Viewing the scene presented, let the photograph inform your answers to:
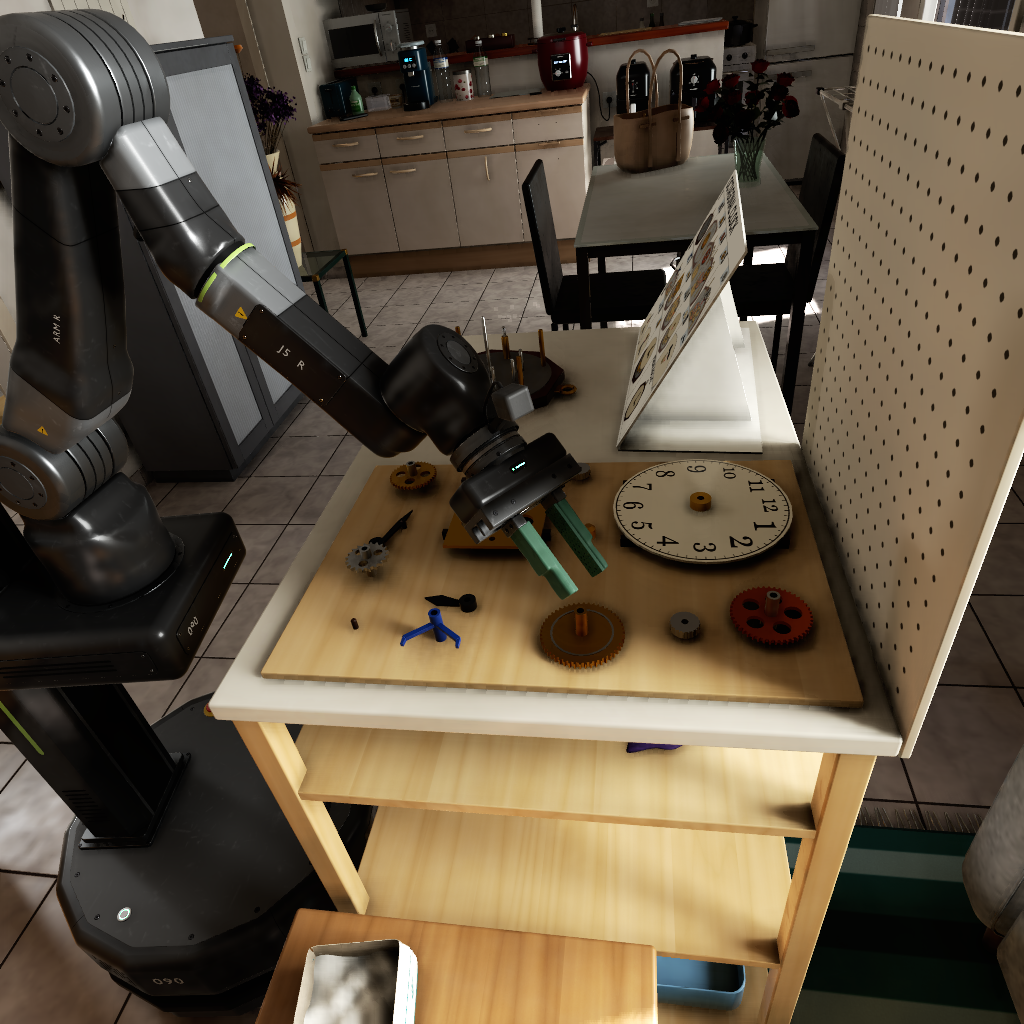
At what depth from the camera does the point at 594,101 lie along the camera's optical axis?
4.274 m

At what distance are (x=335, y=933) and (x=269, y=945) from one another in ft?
0.971

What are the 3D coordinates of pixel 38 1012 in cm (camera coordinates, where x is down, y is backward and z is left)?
(88.4, -123.2, 83.6)

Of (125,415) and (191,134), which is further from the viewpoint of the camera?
(125,415)

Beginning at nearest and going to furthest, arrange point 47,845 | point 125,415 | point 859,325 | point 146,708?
point 859,325, point 47,845, point 146,708, point 125,415

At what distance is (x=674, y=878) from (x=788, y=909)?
7.05 inches

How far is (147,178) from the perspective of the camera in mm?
561

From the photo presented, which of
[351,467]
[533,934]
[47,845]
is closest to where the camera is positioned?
[533,934]

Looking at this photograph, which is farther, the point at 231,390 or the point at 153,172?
the point at 231,390

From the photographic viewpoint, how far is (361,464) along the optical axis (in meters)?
1.019

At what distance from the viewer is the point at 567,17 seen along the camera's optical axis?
17.460 ft

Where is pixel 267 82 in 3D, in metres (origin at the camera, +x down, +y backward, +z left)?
(-2.439, -3.960, 1.388)

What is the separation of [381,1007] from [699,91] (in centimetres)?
438.0

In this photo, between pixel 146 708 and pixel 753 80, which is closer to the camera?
pixel 146 708

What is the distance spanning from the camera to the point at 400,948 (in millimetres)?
778

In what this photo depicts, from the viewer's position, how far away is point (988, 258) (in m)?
0.427

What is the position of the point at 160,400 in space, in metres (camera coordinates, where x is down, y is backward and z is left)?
(-0.391, -2.447, 1.233)

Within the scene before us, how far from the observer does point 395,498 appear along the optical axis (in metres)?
0.919

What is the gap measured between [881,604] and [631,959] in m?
0.511

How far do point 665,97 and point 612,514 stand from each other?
4.275 metres

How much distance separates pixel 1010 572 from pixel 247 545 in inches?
87.40

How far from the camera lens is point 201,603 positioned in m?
0.922

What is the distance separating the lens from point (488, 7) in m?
5.356
